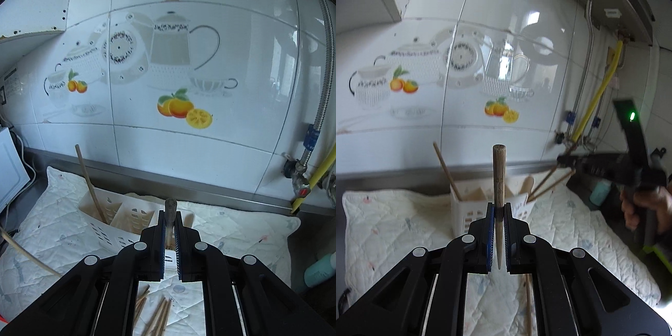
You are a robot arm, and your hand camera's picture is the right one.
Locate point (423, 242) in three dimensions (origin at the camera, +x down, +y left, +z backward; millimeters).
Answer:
(172, 185, -304)

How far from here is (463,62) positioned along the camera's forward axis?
27.9 cm

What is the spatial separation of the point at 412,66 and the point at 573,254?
37.3 cm

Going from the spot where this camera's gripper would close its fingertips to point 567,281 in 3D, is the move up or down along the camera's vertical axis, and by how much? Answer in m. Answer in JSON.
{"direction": "down", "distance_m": 0.023}

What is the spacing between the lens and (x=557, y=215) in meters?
0.482

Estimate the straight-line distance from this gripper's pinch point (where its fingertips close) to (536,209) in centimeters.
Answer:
38.6

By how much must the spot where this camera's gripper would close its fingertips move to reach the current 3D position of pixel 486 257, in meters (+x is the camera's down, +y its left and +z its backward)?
(0.011, 0.005, 0.060)

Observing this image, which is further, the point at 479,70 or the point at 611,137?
the point at 611,137

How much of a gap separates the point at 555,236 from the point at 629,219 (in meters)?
0.265

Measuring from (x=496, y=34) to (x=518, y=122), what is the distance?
244mm

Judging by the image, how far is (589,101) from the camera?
0.503m

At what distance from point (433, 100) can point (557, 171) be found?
1.529 feet

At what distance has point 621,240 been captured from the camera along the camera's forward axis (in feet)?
1.342

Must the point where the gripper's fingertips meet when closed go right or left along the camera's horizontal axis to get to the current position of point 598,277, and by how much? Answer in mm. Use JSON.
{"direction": "right", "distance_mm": 47}

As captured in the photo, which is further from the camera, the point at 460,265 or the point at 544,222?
the point at 544,222

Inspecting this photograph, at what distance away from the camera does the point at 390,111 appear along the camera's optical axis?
0.262m

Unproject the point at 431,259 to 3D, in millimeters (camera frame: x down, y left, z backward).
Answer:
(49, 38, -68)

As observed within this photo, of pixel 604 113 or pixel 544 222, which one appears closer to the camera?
pixel 544 222

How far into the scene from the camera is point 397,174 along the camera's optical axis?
0.322m

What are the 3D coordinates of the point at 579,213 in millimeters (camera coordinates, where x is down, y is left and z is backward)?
(160, -265, -504)

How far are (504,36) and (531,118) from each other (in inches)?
9.55

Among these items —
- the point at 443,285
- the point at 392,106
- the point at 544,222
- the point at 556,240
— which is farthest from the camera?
the point at 544,222

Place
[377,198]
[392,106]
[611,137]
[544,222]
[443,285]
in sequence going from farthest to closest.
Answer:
[611,137]
[544,222]
[377,198]
[392,106]
[443,285]

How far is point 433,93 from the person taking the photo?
290mm

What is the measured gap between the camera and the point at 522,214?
36.7 cm

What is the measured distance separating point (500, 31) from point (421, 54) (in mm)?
183

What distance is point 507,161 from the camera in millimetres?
484
